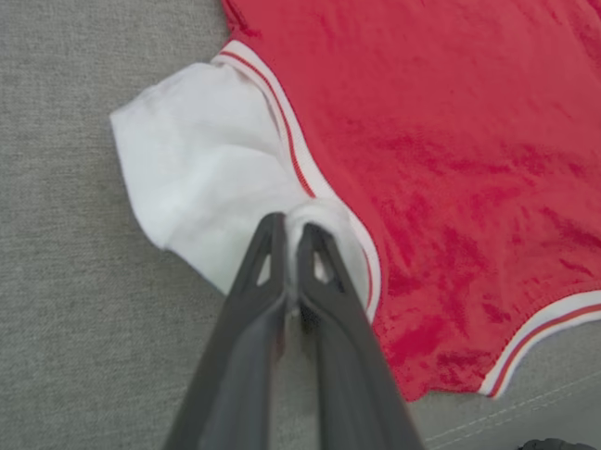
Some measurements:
- What's the distance from my viewpoint to the striped collar @ [571, 311]?
- 24.0cm.
- Is the point at [46, 405] more than 6cm from where the picture was taken?
- Yes.
- Could you check which is nearer to the camera, the point at [185, 167] or the point at [164, 397]?
- The point at [185, 167].
- Give me the range from the camera to the point at [581, 77].
- 30.2cm.
